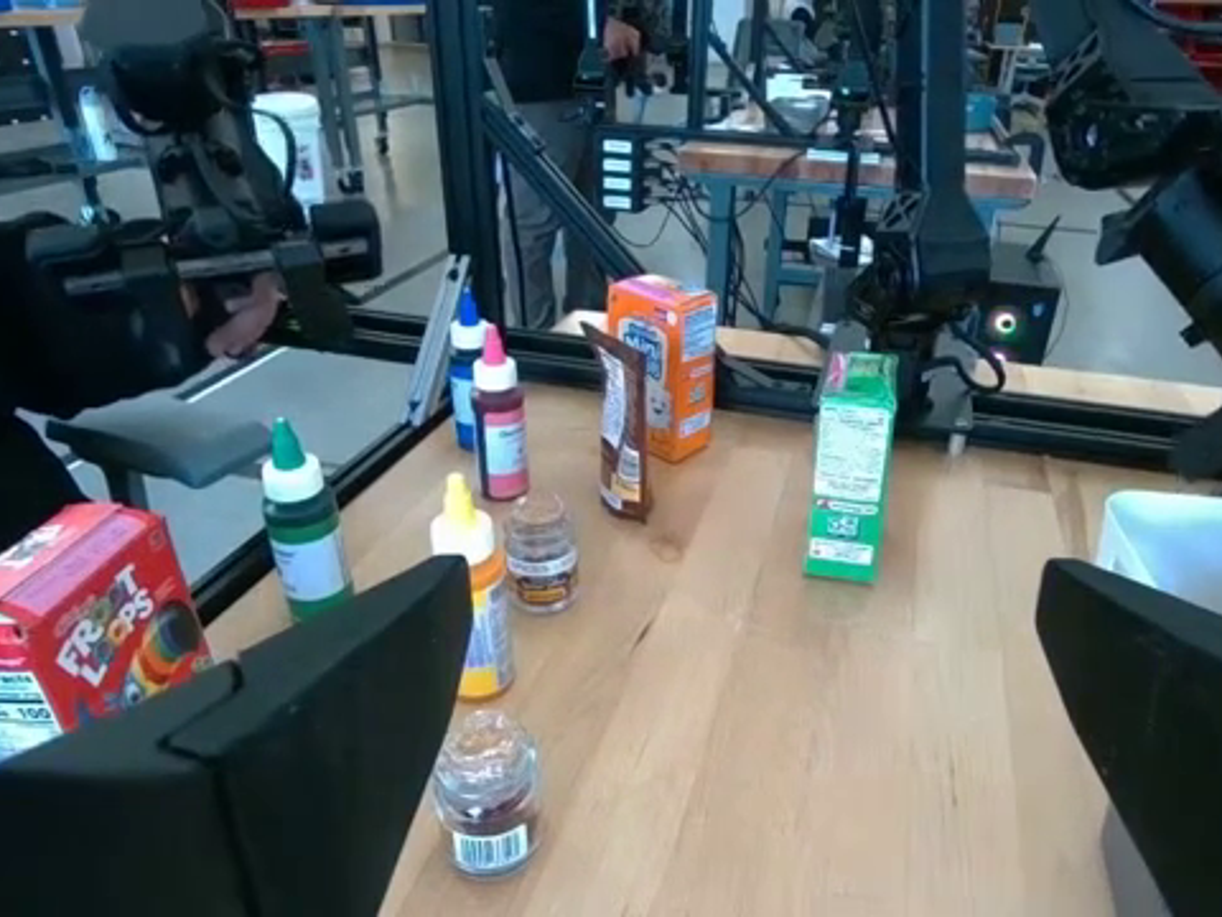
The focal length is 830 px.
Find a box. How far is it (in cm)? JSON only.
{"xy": [59, 638], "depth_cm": 28.3}
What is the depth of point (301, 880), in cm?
6.9
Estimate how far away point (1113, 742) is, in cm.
9.1
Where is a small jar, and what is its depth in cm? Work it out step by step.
Position in the image: (540, 520)
Opposite edges: (542, 492), (542, 612)
Apparent size = 612 - 492 = 120 px
Actual size: about 6.7 cm
Depth = focal length * actual size / apparent size = 830 * 6.7 / 120 = 46.3 cm
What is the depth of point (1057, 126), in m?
0.45
